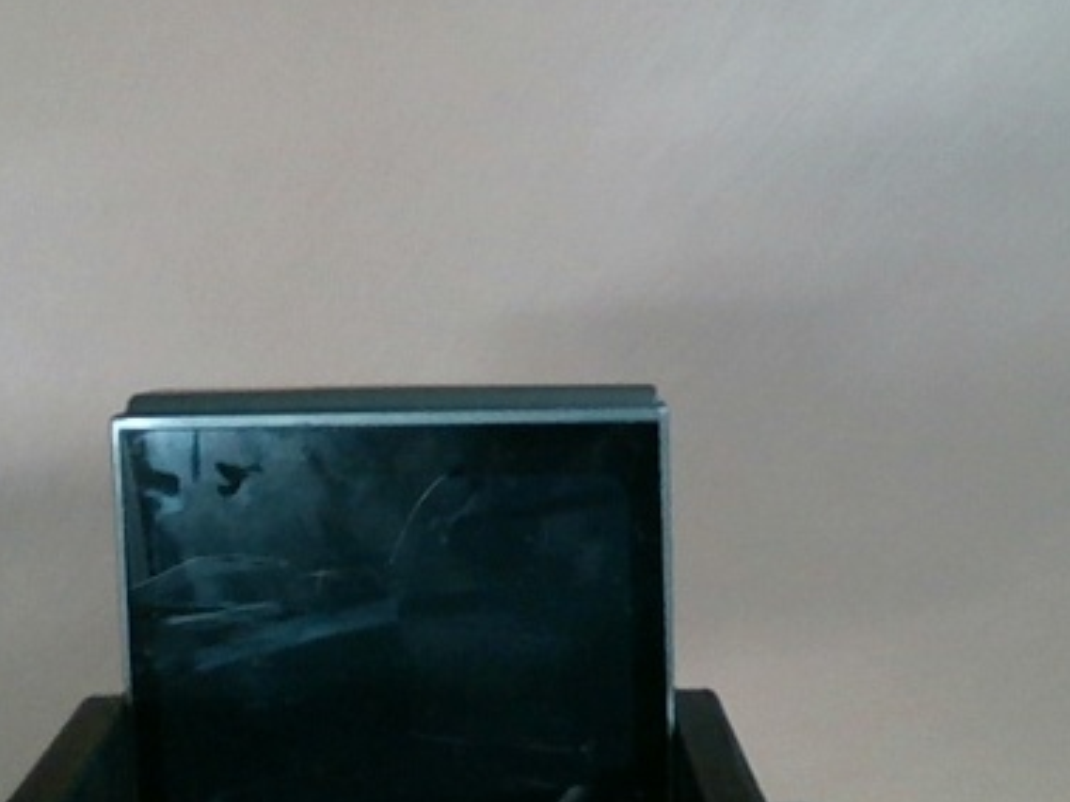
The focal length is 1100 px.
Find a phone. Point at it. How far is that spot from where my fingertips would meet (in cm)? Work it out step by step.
Where the fingertips would meet: pixel (400, 729), depth ≈ 16.4 cm
Phone: pixel (399, 679), depth ≈ 13.9 cm
Forward = object depth - fingertip depth = 13.9 - 16.4 = -2.5 cm
Right of the fingertips ≈ 0.2 cm
Down from the fingertips ≈ -1.6 cm
Straight-line distance = √(forward² + right² + down²) = √((-2.5)² + 0.2² + (-1.6)²) = 3.0 cm
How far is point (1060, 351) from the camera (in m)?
0.268
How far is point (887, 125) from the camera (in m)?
0.263
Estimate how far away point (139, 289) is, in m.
0.257
